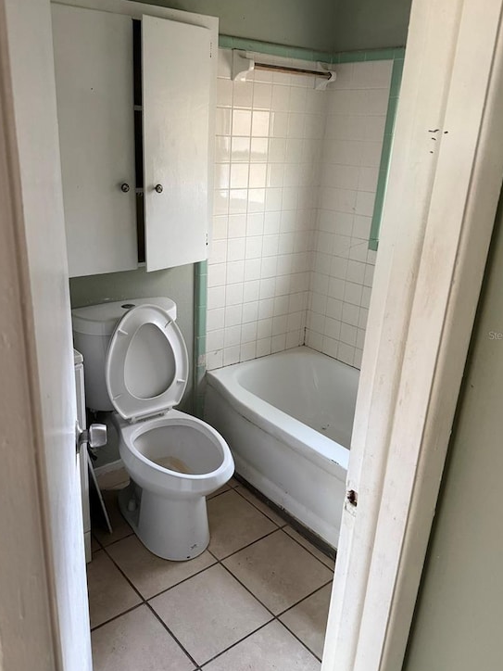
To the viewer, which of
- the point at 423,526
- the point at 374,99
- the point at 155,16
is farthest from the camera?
the point at 374,99

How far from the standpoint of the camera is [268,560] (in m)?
2.19

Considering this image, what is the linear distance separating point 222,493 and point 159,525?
1.62 feet

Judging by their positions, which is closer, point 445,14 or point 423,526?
point 445,14

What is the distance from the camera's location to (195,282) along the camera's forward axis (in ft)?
8.29

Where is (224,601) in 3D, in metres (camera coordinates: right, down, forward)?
(-0.10, 0.95, 1.99)

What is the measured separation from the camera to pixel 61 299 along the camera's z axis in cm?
85

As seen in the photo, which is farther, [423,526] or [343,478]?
[343,478]

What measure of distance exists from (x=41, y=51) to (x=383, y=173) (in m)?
2.03

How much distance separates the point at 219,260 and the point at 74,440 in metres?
1.63

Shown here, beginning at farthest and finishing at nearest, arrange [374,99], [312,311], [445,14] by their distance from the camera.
[312,311] > [374,99] > [445,14]

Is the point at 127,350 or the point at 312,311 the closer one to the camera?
the point at 127,350

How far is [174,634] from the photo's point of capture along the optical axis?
1.85m

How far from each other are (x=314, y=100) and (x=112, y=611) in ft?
7.56

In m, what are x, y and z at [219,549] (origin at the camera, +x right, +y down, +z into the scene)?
(-0.13, 0.86, 2.23)

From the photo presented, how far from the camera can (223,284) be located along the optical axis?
2621 mm

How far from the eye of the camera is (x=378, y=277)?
912 millimetres

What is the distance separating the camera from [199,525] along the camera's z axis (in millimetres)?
2180

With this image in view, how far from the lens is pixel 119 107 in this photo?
1.93 m

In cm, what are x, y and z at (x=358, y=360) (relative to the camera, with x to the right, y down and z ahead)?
(54, 13, 280)

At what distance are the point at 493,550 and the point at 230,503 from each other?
1779 millimetres

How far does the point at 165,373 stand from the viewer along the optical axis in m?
2.30

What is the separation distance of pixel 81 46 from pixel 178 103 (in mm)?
387
